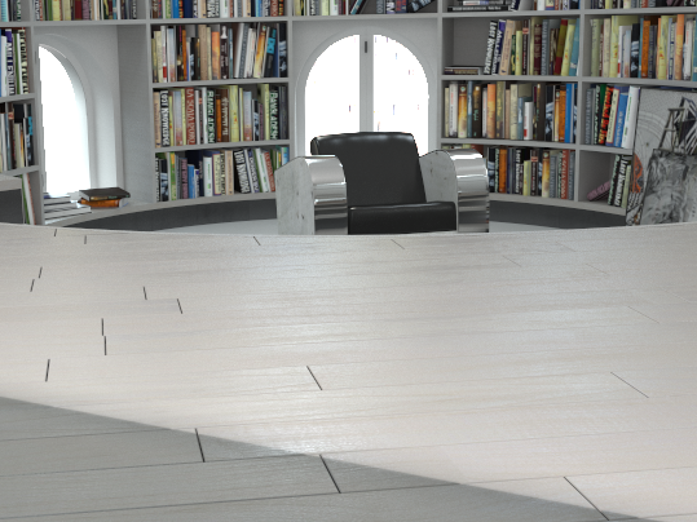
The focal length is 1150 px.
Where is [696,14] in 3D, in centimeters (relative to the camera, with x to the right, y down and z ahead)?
(178, -127, 604)

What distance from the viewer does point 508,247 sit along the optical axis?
9.48 ft

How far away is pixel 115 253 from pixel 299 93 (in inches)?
198

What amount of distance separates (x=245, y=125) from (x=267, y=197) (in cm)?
48

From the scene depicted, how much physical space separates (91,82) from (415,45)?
2151mm

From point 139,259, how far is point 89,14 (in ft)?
13.6

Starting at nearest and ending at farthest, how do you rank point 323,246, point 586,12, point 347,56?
point 323,246
point 586,12
point 347,56

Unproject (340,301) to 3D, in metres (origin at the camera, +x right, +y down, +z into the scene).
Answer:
(-0.02, 0.08, 2.34)

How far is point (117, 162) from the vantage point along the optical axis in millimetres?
7127

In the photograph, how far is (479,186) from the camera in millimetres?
5199

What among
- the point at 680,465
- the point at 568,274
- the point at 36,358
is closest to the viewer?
the point at 680,465

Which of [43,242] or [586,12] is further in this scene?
[586,12]

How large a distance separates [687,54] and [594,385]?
15.5ft

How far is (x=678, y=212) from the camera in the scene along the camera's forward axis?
601 centimetres

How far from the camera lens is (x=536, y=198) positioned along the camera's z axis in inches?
278

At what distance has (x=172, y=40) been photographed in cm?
688

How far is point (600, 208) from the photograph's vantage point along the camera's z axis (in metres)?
6.75

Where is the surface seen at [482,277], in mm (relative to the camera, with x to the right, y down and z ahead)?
(294, 35, 2563)

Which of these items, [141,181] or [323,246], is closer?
[323,246]

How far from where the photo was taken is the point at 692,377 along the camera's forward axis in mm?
1856

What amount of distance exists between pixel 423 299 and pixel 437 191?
3073mm

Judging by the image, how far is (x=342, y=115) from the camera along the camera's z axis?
32.3 meters

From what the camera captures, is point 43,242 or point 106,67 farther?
point 106,67
